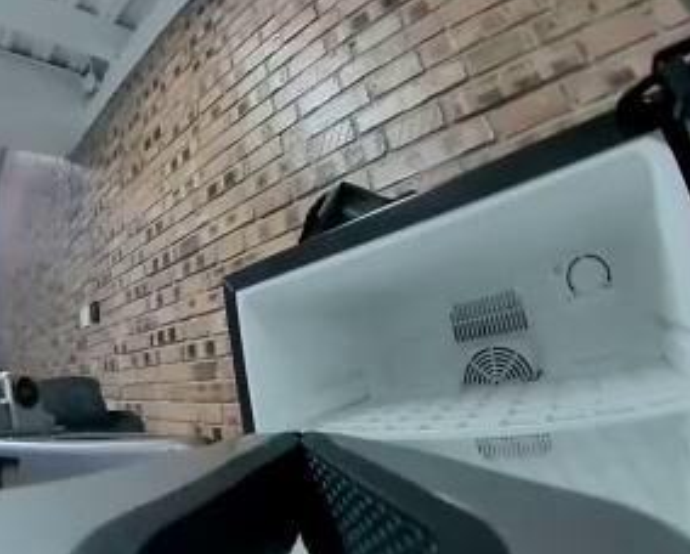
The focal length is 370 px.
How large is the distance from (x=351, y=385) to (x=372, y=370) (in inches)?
1.77

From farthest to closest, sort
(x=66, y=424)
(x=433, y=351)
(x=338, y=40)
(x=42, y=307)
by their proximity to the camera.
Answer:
(x=42, y=307), (x=66, y=424), (x=338, y=40), (x=433, y=351)

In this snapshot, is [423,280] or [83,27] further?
[83,27]

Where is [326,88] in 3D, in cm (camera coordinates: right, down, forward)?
(-3.3, -41.3, 74.4)

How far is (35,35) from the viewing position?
1.201 metres

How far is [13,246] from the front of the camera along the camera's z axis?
270.4 centimetres

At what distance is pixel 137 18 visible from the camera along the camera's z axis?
1.472 meters

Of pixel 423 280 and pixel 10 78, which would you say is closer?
pixel 423 280

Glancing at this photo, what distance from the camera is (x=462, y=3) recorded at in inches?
22.51

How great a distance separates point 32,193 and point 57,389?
2.679 m

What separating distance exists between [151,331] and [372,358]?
0.956m

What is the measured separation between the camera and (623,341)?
0.338m

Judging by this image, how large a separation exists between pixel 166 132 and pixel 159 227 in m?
0.346

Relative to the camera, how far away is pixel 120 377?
130.6 centimetres

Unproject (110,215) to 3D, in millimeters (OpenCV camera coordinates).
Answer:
(-1023, -264, 1395)

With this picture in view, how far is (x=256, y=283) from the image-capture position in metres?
0.361

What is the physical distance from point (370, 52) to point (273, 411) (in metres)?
0.694

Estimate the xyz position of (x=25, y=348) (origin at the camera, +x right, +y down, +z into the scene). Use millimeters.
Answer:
(-2811, 699, 2544)

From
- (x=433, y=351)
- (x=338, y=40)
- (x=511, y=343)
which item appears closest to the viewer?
(x=511, y=343)

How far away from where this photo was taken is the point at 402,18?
0.641 m

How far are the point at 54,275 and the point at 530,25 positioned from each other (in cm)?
260.0

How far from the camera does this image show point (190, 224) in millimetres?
1025
